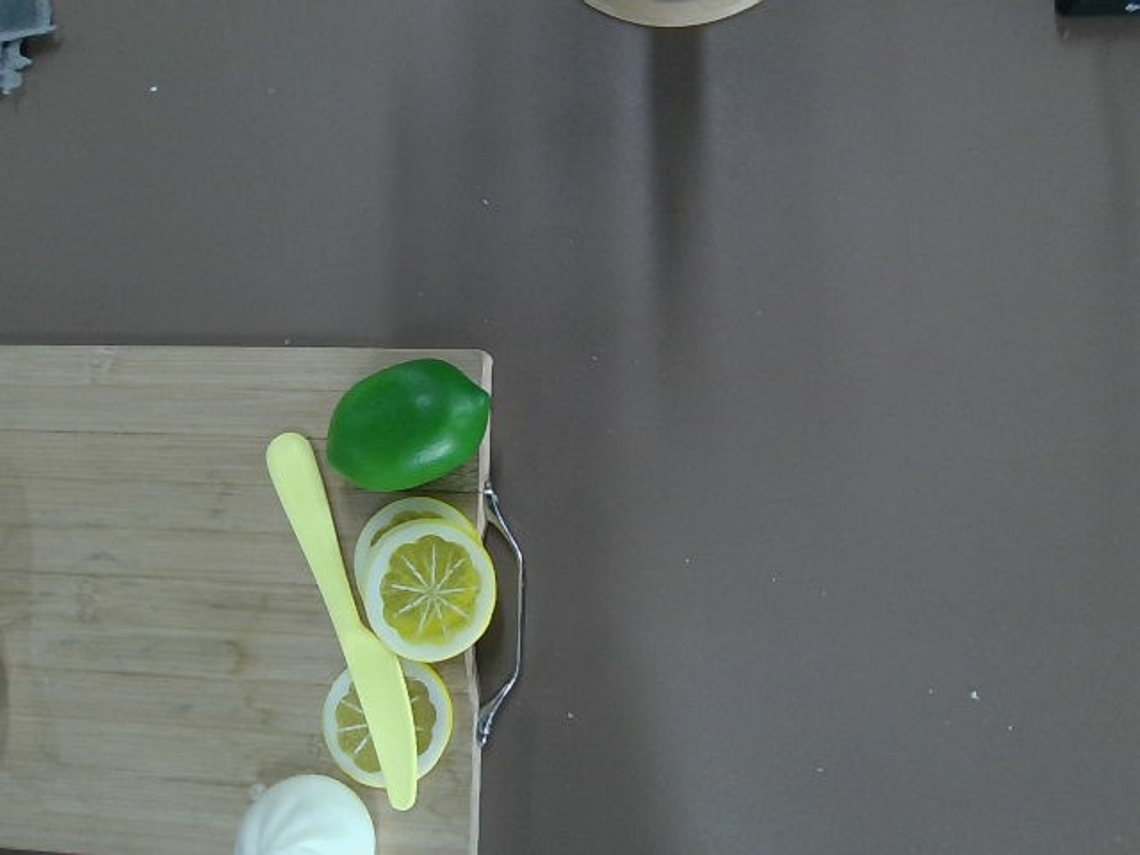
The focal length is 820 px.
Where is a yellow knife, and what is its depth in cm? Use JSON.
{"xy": [374, 667], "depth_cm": 36.0}
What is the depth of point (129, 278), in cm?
41.0
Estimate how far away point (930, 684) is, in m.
0.360
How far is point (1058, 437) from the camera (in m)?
0.360
